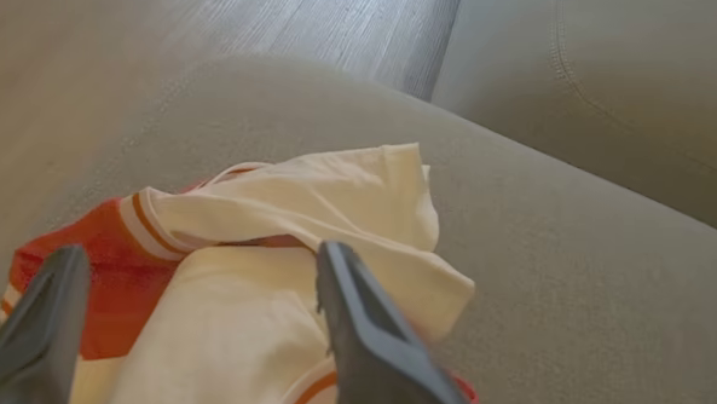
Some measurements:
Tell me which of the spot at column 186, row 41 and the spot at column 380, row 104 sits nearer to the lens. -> The spot at column 380, row 104
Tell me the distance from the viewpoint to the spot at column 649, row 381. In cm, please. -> 30.3cm
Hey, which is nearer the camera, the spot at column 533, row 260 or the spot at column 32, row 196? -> The spot at column 533, row 260
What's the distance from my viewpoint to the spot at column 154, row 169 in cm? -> 29.4cm
